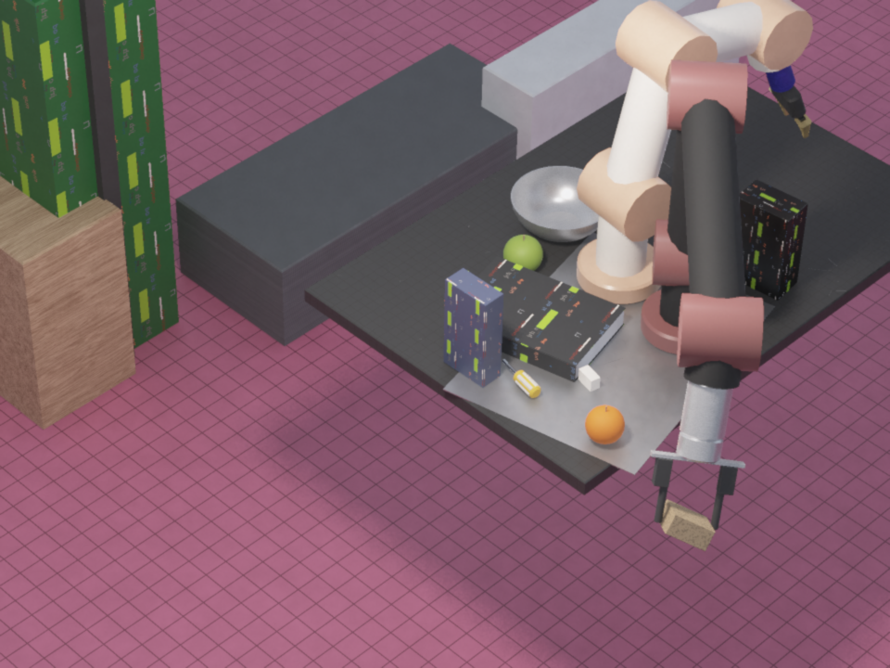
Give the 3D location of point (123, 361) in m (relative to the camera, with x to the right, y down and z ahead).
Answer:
(-0.638, 0.054, 5.061)

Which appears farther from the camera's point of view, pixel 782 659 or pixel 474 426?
pixel 474 426

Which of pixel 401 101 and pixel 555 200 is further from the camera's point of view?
pixel 401 101

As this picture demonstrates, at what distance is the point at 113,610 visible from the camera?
4.639 metres

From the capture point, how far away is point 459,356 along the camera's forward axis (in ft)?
12.992

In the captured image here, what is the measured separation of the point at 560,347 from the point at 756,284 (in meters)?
0.375

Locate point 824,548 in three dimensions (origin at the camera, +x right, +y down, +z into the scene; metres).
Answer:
(0.712, 0.403, 4.779)

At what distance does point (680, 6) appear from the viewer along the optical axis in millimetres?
5567

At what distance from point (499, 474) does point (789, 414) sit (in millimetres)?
605

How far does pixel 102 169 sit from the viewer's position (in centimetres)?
479.6

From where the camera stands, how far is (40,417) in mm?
4967

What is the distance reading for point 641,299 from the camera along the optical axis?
4.107 meters

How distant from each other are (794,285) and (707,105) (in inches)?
22.13

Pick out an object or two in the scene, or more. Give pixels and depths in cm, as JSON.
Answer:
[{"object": "box", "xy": [771, 237], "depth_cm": 405.5}]

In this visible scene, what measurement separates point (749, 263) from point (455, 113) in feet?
4.744

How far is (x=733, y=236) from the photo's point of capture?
3580 millimetres

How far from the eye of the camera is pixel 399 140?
536.5 centimetres

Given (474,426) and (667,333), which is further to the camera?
(474,426)
